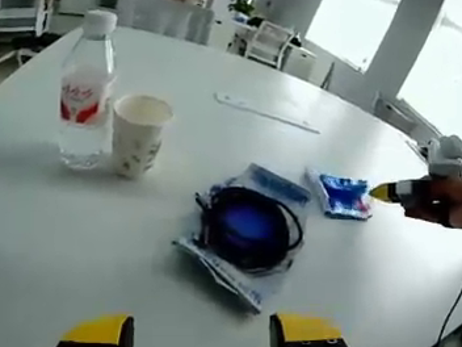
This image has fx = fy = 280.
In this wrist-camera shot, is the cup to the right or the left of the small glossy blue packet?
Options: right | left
left
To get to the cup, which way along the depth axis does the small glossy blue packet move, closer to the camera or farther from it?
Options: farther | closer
closer
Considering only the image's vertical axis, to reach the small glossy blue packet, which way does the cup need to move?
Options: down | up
down
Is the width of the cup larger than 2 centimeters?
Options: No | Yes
Yes
